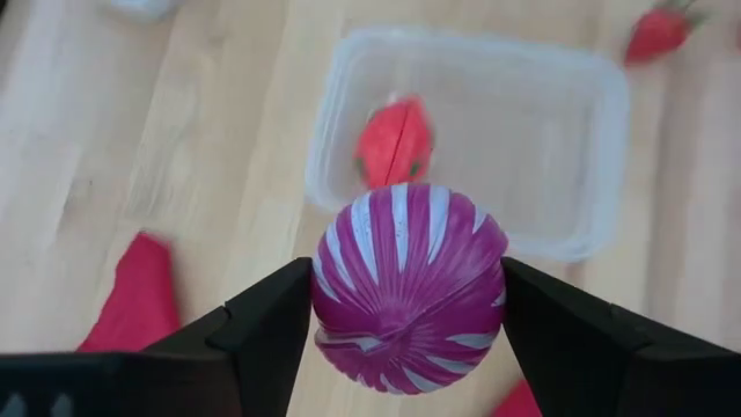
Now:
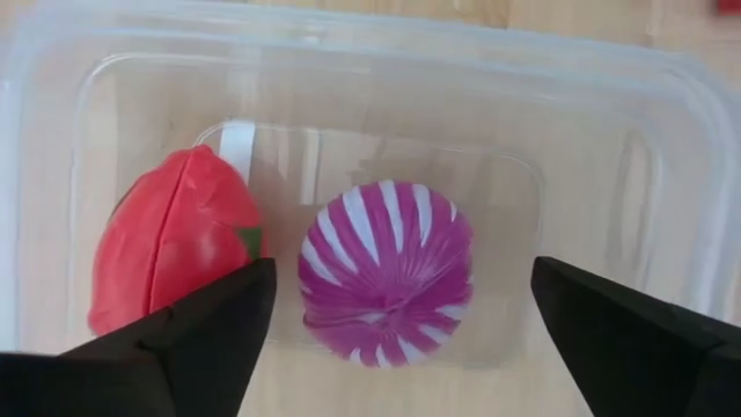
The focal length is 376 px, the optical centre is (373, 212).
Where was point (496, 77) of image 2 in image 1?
[519, 81]
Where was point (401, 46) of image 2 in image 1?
[472, 65]
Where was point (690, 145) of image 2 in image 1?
[619, 117]
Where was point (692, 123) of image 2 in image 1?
[619, 107]
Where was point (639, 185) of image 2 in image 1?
[594, 136]
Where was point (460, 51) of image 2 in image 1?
[501, 69]
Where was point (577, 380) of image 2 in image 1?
on the gripper
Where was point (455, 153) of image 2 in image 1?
[498, 115]
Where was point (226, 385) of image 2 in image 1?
on the gripper
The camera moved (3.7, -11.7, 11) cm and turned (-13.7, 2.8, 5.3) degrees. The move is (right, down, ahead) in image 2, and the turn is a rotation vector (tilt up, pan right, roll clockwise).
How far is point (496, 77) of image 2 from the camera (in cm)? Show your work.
Same point in image 1: (519, 81)
Lens distortion: small
With the camera's turn undone = (519, 81) rotated by (13.7, -2.8, -5.3) degrees = (497, -42)
Shift in y = -42 - 77 = -119 px
Pixels from centre = -42 - 212 = -254 px
Depth = (focal length * move down - pixels from centre * move ahead) / shift = (376 * (-11.7) - (-254) * 11) / (-119) = (-4399.2 - (-2794)) / (-119) = -1605.2 / (-119) = 13.5 cm
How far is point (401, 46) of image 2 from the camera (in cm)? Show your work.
Same point in image 1: (472, 65)
Lens distortion: small
With the camera's turn undone = (472, 65) rotated by (13.7, -2.8, -5.3) degrees = (445, -58)
Shift in y = -58 - 46 = -104 px
Pixels from centre = -58 - 212 = -270 px
Depth = (focal length * move down - pixels from centre * move ahead) / shift = (376 * (-11.7) - (-270) * 11) / (-104) = (-4399.2 - (-2970)) / (-104) = -1429.2 / (-104) = 13.7 cm
